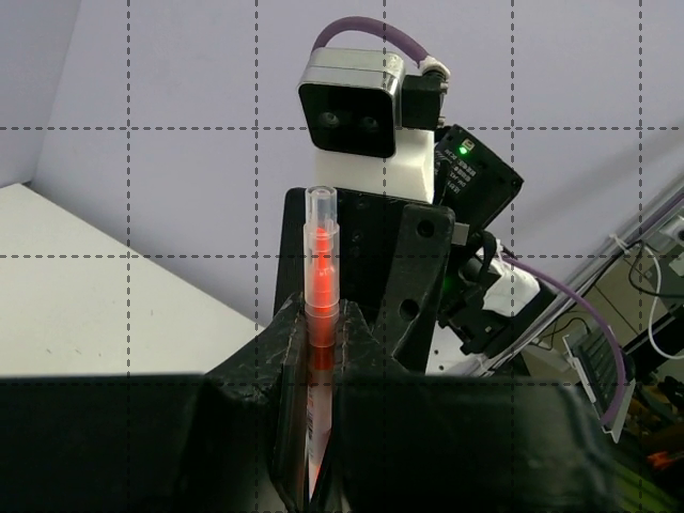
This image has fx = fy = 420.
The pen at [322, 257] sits 0.040 m from the gripper's fingertips.
